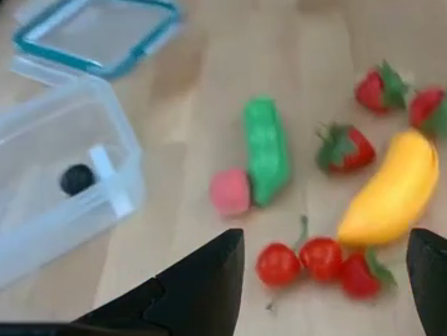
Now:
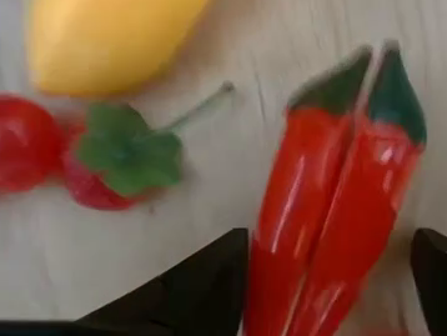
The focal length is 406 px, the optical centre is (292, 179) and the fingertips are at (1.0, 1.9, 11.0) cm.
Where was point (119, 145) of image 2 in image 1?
[377, 263]
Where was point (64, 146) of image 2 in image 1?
[346, 265]
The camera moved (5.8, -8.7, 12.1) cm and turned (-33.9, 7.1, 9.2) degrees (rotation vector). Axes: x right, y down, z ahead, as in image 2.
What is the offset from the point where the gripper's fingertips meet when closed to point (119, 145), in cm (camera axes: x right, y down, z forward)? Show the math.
Match in image 1: (377, 263)
Lens distortion: small
Without the rotation = (377, 263) rotated by (33.9, -7.1, -9.2) degrees = (320, 3)
Disparity in x = 320 - 119 = 201 px
Pixels from centre = 320 - 292 = 28 px
Depth = (focal length * move right - pixels from centre * move ahead) / disparity = (406 * 5.8 - 28 * 12.1) / 201 = (2354.8 - 338.8) / 201 = 2016 / 201 = 10.0 cm
Right of the camera = (x - centre x) * depth / focal length = (119 - 292) * 10.0 / 406 = -4.3 cm
Down from the camera = (y - centre y) * depth / focal length = (145 - 179) * 10.0 / 406 = -0.8 cm
Offset = (right, down, depth) - fingertips = (-4.3, -0.8, 10.0) - (1.0, 1.9, 11.0) = (-5.3, -2.7, -1.0) cm
Would the fingertips close on that exact spot? no
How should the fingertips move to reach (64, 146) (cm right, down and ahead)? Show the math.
Match in image 1: (346, 265)
Lens distortion: small
Without the rotation = (346, 265) rotated by (33.9, -7.1, -9.2) degrees = (289, 10)
Disparity in x = 289 - 64 = 225 px
Pixels from centre = 289 - 292 = -3 px
Depth = (focal length * move right - pixels from centre * move ahead) / disparity = (406 * 5.8 - (-3) * 12.1) / 225 = (2354.8 - (-36.3)) / 225 = 2391.1 / 225 = 10.6 cm
Right of the camera = (x - centre x) * depth / focal length = (64 - 292) * 10.6 / 406 = -6.0 cm
Down from the camera = (y - centre y) * depth / focal length = (146 - 179) * 10.6 / 406 = -0.9 cm
Offset = (right, down, depth) - fingertips = (-6.0, -0.9, 10.6) - (1.0, 1.9, 11.0) = (-7.0, -2.8, -0.4) cm
Would the fingertips close on that exact spot? no
